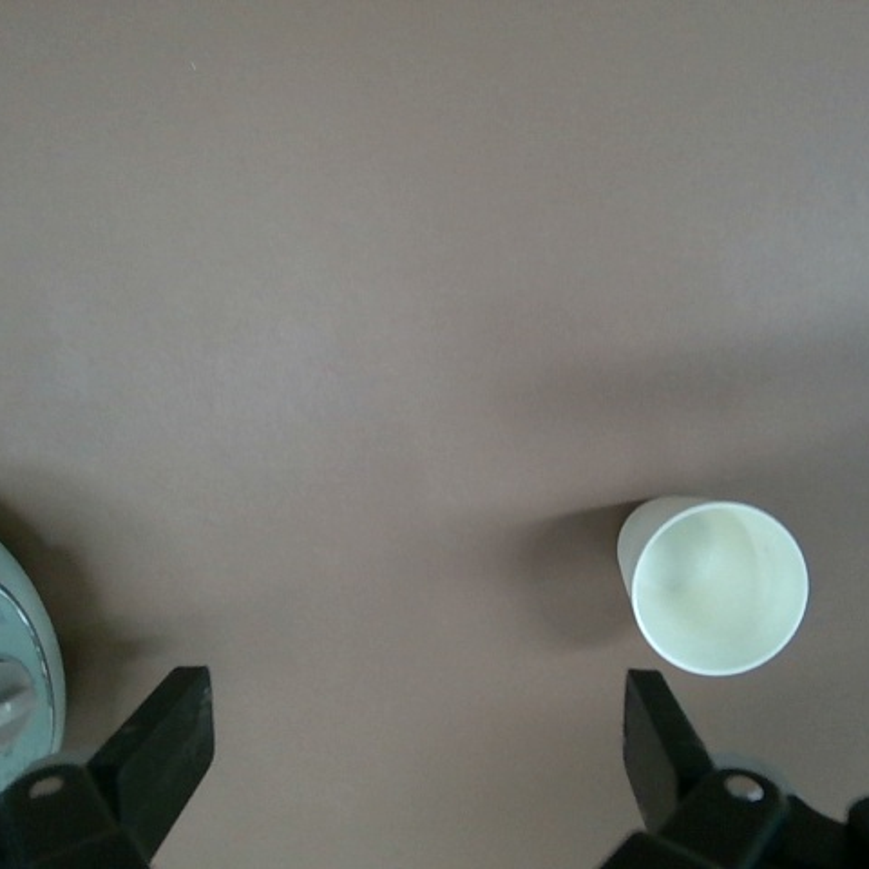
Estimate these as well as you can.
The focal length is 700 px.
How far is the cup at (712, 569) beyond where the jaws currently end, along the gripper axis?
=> 21.7 centimeters
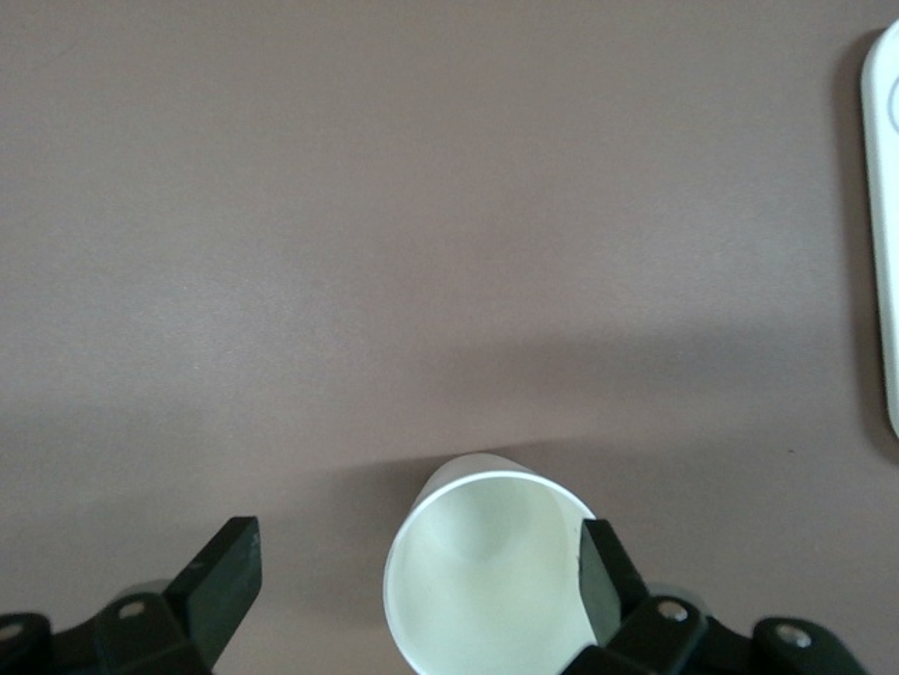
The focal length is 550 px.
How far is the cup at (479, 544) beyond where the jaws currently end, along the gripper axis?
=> 9.1 centimeters
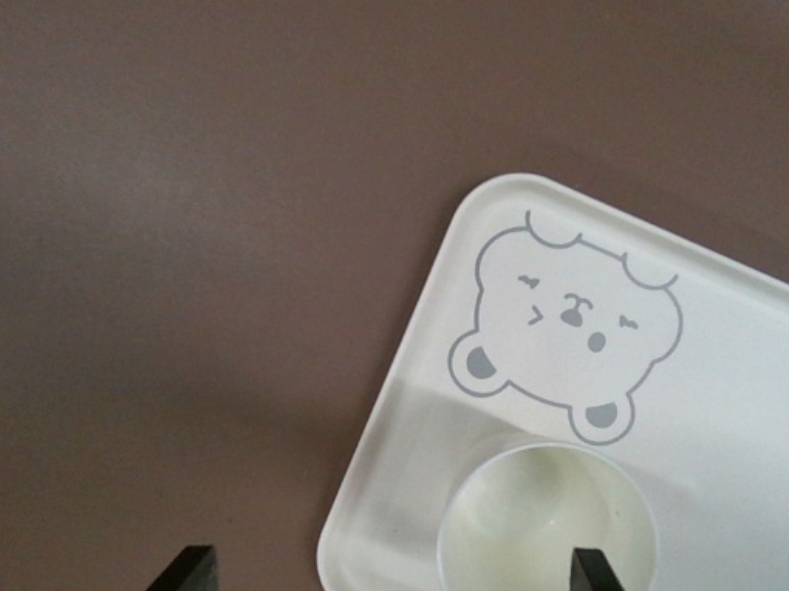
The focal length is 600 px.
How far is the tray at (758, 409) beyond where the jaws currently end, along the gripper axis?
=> 12.6 centimeters
